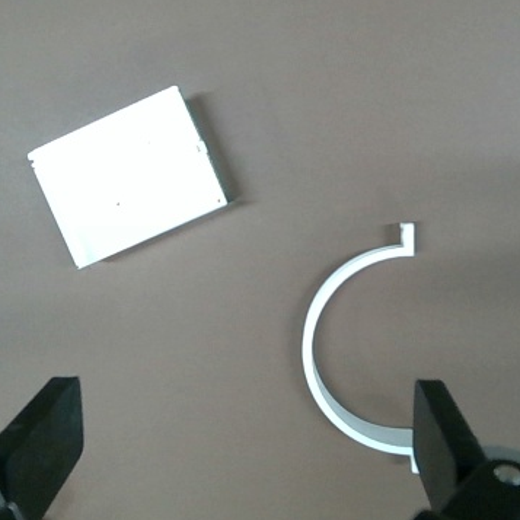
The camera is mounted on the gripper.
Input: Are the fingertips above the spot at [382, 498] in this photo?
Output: Yes.
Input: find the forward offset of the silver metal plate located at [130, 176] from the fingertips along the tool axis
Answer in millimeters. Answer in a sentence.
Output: The forward distance from the fingertips along the gripper's pointing direction to the silver metal plate located at [130, 176] is 274 mm.
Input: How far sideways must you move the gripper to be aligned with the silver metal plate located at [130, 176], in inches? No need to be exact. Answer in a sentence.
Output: The lateral move that lines the hand up with the silver metal plate located at [130, 176] is 4 in to the left.
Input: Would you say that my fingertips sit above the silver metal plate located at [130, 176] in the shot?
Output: No.
